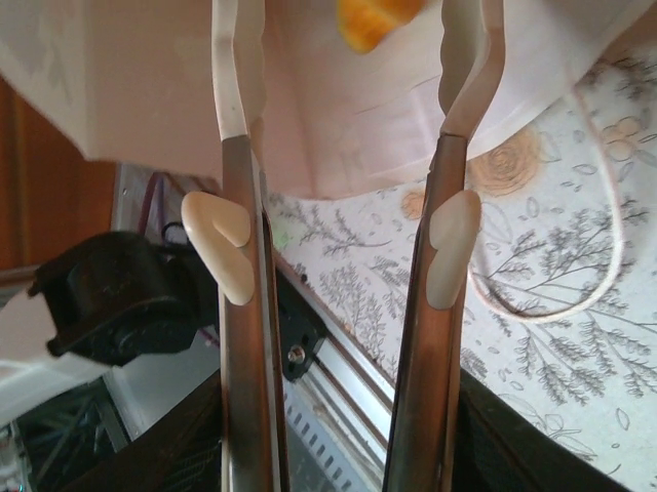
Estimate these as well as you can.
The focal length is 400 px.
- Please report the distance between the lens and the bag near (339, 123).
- Around 27.1 centimetres
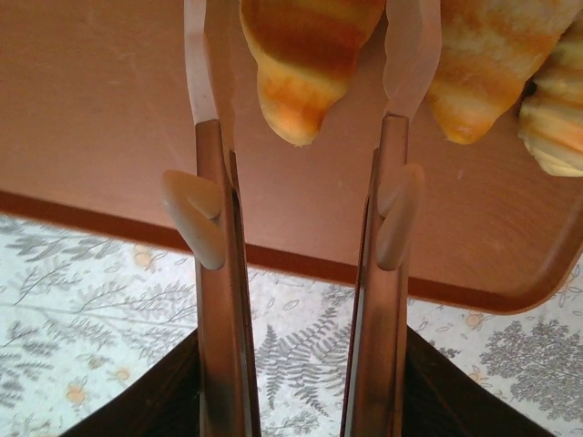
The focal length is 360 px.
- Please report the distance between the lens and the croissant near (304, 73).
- Around 14.6 centimetres
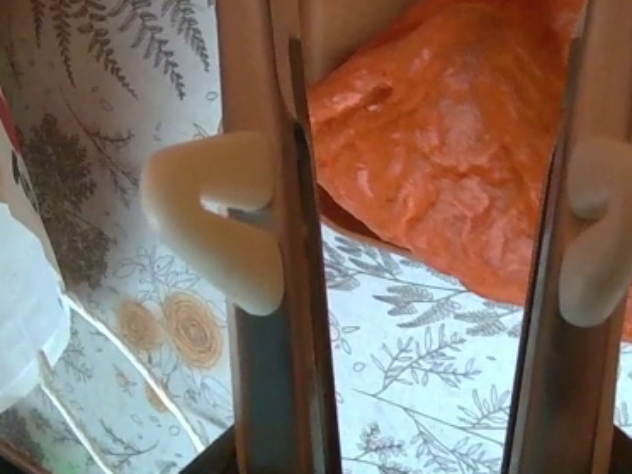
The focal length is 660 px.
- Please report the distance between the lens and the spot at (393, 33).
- Around 18.3 centimetres
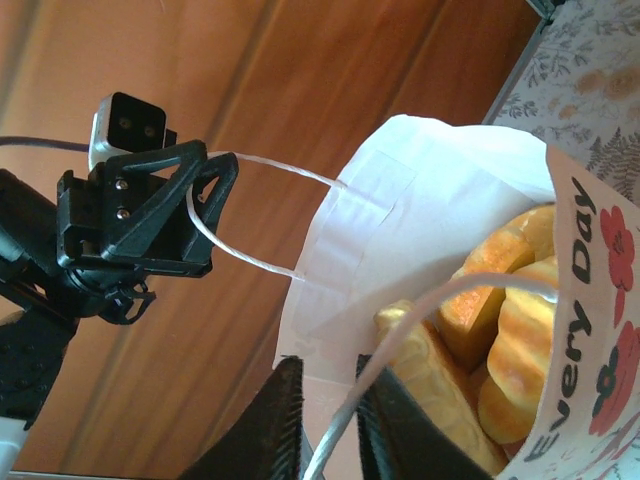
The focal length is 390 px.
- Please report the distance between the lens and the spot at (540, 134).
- Around 47.5 centimetres
